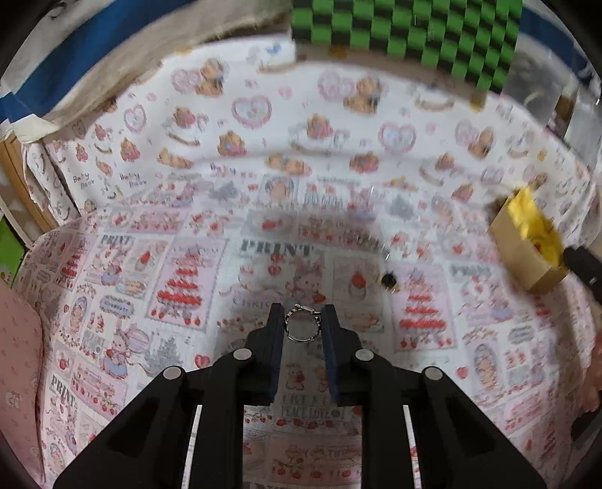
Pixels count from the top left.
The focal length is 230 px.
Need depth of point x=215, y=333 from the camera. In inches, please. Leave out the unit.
5.2

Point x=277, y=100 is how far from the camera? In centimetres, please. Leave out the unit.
16.4

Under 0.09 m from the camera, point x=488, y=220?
Nope

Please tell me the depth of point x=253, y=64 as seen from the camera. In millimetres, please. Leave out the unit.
138

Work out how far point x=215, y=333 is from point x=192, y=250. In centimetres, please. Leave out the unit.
7.1

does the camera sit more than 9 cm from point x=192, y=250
Yep

